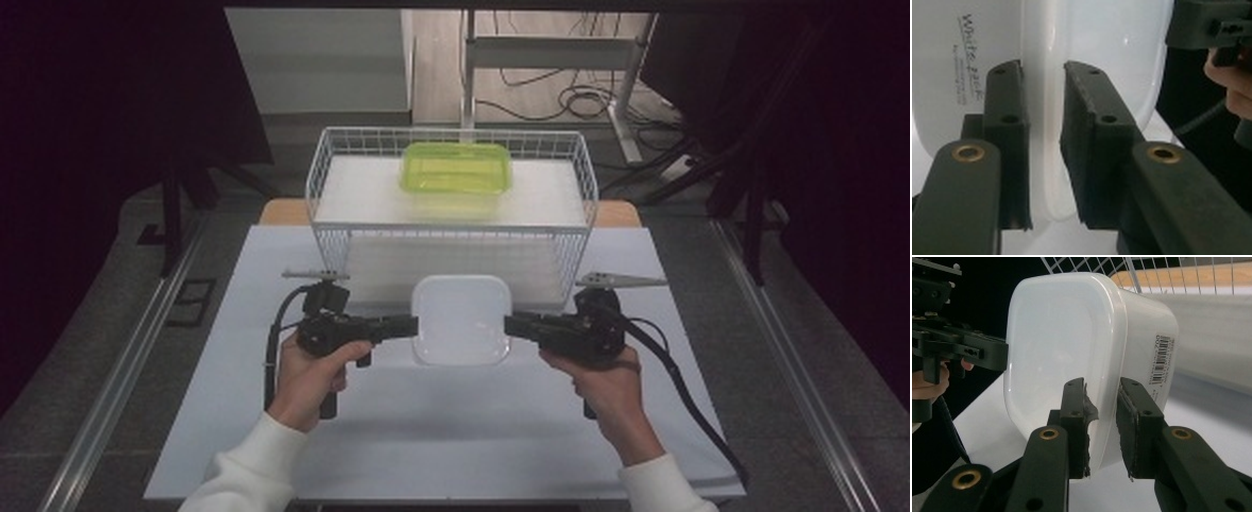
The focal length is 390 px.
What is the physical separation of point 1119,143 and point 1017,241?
24.4 centimetres

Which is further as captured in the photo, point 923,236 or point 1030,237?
point 1030,237

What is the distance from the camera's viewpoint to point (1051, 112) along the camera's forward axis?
0.394 feet

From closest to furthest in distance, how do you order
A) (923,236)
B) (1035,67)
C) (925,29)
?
(923,236) → (1035,67) → (925,29)

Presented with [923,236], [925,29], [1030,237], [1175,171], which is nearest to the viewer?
[923,236]

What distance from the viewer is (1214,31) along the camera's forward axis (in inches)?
8.15

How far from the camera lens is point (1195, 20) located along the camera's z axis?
0.200 meters

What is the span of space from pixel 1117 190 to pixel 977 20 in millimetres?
81

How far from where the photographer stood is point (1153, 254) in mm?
77

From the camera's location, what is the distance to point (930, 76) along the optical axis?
0.156m

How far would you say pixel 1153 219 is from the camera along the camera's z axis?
0.223ft

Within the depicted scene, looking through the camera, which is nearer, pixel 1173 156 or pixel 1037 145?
pixel 1173 156

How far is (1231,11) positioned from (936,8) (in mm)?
146

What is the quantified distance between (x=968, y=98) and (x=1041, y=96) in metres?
0.051

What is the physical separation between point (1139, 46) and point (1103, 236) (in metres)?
0.238

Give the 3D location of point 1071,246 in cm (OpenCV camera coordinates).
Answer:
(-1.0, 10.2, 34.6)

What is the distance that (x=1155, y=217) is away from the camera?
0.067 m

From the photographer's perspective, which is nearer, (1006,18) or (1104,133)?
(1104,133)

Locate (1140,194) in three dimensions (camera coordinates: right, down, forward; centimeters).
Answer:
(1.0, 1.2, 7.4)

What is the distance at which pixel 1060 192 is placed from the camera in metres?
0.139

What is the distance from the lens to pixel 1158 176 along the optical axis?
7.2 cm

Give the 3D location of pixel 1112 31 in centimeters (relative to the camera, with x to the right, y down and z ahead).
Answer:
(1.3, -4.3, 17.9)
